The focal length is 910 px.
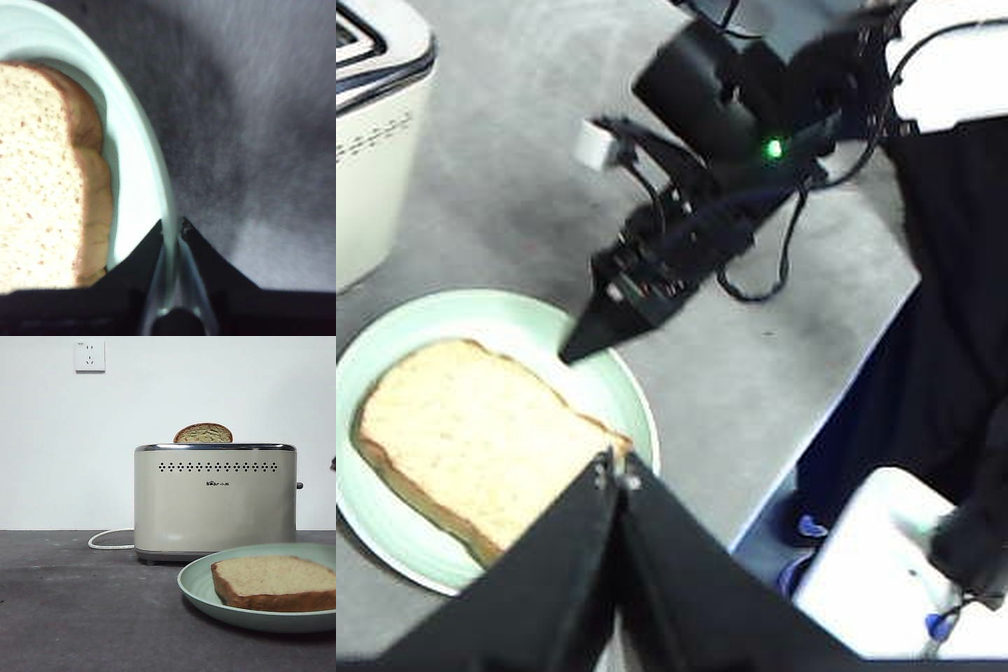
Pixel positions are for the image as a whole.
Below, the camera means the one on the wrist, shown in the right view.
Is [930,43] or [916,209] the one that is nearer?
[930,43]

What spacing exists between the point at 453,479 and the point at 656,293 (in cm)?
15.9

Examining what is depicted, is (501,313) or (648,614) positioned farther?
(501,313)

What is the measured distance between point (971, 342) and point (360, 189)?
0.593 metres

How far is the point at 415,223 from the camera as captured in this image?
0.659 m

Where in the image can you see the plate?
(340,440)

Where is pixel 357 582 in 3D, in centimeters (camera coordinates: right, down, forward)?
(-16.5, 12.9, 47.4)

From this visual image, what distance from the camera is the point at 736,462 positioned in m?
0.627

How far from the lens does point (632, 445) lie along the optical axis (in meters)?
0.591

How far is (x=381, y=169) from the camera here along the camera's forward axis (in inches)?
20.13

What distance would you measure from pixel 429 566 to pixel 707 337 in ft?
0.949

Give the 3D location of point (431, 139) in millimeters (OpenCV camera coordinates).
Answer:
(-196, -161, 728)

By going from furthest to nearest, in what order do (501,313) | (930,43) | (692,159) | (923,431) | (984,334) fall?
(923,431)
(984,334)
(501,313)
(692,159)
(930,43)

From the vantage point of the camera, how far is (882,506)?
0.646 m

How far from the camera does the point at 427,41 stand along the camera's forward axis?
49.7cm

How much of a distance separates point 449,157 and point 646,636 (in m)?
0.672

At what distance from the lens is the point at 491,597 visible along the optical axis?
0.089 metres

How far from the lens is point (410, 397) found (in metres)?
0.530
